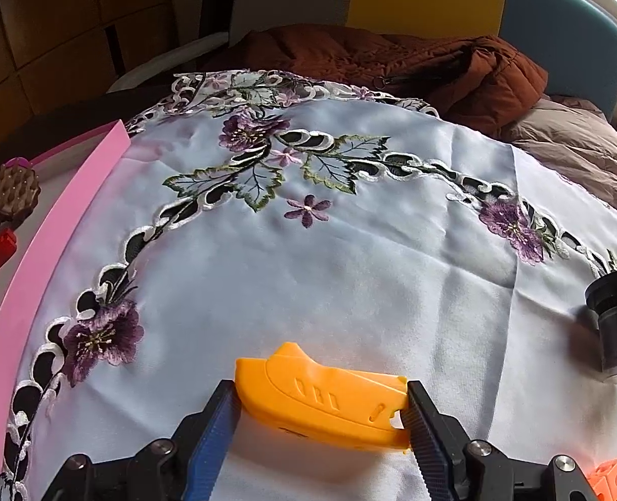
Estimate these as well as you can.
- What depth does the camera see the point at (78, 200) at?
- 18.6 cm
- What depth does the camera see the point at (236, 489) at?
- 9.3 cm
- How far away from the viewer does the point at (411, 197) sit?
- 20.3 cm
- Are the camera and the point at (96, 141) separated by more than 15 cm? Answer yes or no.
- Yes
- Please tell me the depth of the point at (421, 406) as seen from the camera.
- 8.8 cm
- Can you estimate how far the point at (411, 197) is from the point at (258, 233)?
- 10.5 cm
